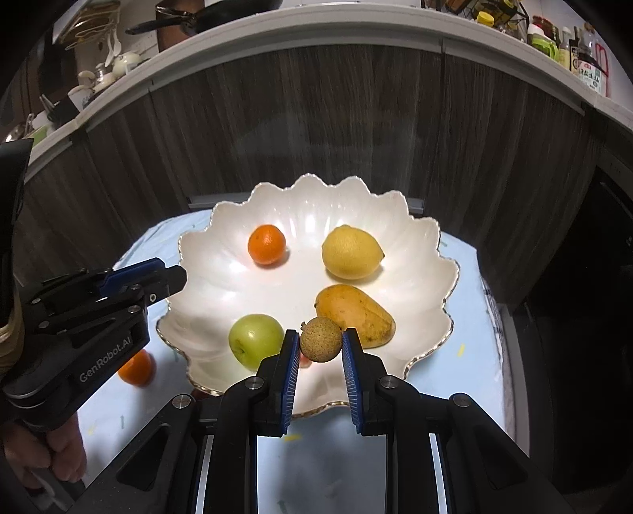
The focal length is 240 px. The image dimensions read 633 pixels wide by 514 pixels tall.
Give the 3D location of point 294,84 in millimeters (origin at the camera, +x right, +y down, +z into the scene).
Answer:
(-44, -327, 331)

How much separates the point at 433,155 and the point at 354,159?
0.153 metres

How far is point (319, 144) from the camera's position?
0.418 metres

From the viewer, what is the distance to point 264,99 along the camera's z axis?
357mm

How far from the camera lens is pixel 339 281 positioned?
268 mm

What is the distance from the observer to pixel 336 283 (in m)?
0.266

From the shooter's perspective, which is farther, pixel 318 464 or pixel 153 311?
pixel 153 311

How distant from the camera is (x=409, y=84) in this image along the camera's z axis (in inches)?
11.66

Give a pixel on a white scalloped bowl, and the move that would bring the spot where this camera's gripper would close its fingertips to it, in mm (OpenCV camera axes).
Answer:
[221, 284], offset (-115, -23, 139)

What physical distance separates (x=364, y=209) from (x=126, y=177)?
2.306 feet

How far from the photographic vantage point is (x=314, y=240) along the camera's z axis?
31.0 centimetres

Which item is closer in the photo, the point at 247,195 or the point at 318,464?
the point at 318,464

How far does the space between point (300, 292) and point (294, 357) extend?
164 millimetres

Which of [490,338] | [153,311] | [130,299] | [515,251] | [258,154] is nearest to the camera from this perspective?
[130,299]

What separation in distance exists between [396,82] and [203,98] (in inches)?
14.43

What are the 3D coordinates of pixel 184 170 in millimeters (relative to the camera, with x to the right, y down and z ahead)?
(-332, -249, 494)

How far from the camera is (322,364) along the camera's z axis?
20.4cm

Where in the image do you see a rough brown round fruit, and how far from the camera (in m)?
(321, 338), 0.112 m

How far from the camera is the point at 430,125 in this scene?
1.127ft
